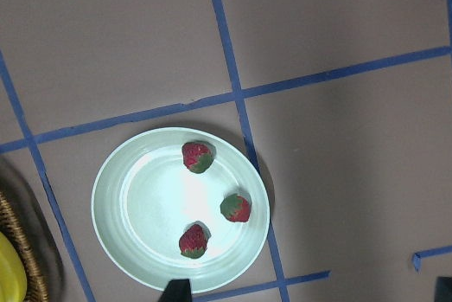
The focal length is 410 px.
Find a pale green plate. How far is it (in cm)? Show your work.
Location: (149, 199)
Endpoints: (92, 202), (269, 215)
Span in the image = sqrt((269 - 92)^2 + (215 - 202)^2) = 177 px
Real span: about 19.5 cm
Distance = focal length * real span / span in the image = 410 * 19.5 / 177 = 45.2 cm
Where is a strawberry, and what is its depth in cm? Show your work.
Location: (196, 154)
Endpoints: (184, 144), (208, 168)
Span in the image = sqrt((208 - 184)^2 + (168 - 144)^2) = 34 px
Real span: about 3.6 cm
Distance = focal length * real span / span in the image = 410 * 3.6 / 34 = 43.4 cm
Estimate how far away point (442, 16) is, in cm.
42.1
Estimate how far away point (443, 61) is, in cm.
43.4
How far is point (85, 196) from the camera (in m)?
0.464
